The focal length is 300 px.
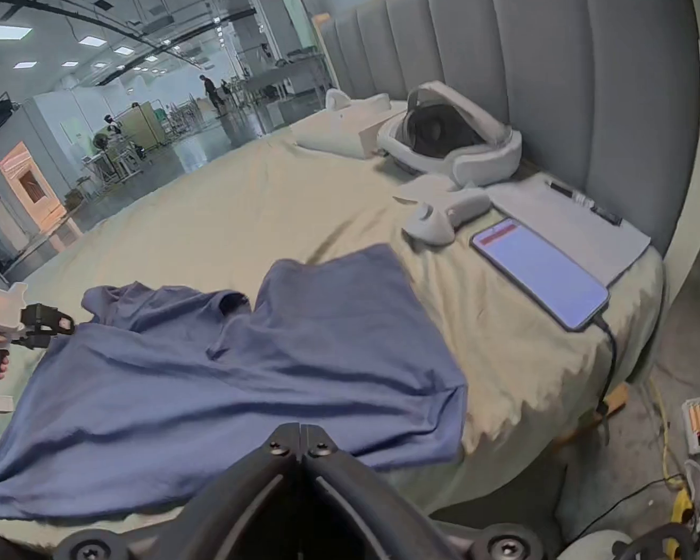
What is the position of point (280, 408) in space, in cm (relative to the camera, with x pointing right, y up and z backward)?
(-5.1, -9.9, -21.4)

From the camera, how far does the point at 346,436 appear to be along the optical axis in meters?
0.194

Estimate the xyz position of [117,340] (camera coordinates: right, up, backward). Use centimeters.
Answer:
(-31.3, -8.0, -32.3)

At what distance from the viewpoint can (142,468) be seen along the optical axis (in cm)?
17.7

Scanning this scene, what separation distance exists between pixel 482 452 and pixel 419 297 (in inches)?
6.10

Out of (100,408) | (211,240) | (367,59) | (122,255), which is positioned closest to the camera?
(100,408)

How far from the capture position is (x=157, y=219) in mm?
671

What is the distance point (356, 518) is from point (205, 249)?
489 mm

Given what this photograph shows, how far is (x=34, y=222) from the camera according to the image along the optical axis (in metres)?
4.255

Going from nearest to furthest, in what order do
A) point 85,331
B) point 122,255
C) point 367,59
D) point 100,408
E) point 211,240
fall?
point 100,408
point 85,331
point 211,240
point 122,255
point 367,59

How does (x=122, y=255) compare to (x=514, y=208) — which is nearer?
(x=514, y=208)

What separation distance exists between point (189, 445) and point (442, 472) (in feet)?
0.648

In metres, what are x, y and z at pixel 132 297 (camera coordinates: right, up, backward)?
(-0.355, -0.024, -0.409)

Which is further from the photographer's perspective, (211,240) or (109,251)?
(109,251)

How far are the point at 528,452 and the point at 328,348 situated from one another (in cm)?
19.9

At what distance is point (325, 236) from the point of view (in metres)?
0.412

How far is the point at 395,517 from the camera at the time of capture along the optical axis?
55mm

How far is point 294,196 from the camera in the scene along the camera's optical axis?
0.533 meters

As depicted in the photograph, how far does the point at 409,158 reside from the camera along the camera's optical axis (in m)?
0.454

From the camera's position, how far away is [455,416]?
19.6cm

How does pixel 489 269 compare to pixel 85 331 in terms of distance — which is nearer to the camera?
pixel 489 269

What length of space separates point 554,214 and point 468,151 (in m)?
0.145

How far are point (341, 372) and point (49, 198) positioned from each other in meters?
8.087
